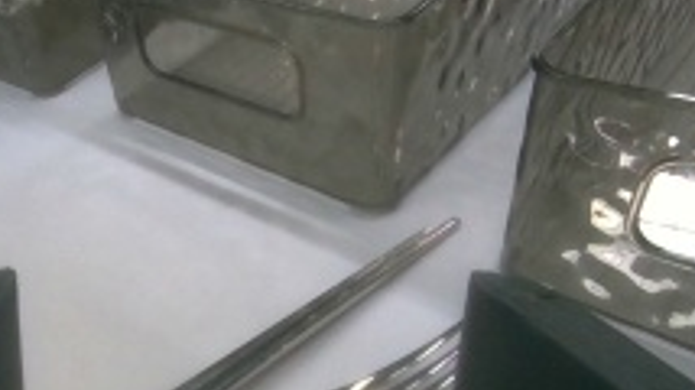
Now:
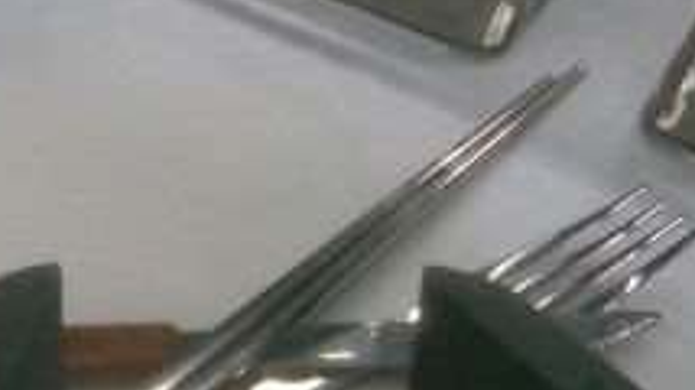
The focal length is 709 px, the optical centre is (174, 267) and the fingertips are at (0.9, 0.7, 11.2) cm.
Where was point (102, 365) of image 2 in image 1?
out of view
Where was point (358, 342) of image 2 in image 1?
out of view
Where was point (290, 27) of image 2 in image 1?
[224, 190]
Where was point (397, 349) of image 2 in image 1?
out of view
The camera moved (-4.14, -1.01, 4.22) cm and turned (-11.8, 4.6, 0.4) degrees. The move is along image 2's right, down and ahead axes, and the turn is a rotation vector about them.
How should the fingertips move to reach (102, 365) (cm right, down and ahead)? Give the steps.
Same point in image 1: out of view, so can't triangulate
Estimated depth ~ 16.2 cm
Right of the camera = (x - centre x) * depth / focal length = (102 - 174) * 16.2 / 709 = -1.6 cm
Down from the camera = (y - centre y) * depth / focal length = (365 - 267) * 16.2 / 709 = 2.2 cm
From the fingertips = (right, down, depth) - fingertips = (-1.6, 2.2, 16.2) - (0.9, 0.7, 11.2) = (-2.5, 1.5, 5.0) cm
Between the fingers? no
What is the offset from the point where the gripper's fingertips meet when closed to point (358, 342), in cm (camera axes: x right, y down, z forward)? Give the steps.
Same point in image 1: out of view, so can't triangulate
Estimated depth ~ 16.0 cm
Right of the camera = (x - centre x) * depth / focal length = (358 - 174) * 16.0 / 709 = 4.2 cm
Down from the camera = (y - centre y) * depth / focal length = (342 - 267) * 16.0 / 709 = 1.7 cm
From the fingertips = (right, down, depth) - fingertips = (4.2, 1.7, 16.0) - (0.9, 0.7, 11.2) = (3.3, 1.0, 4.8) cm
Between the fingers? no
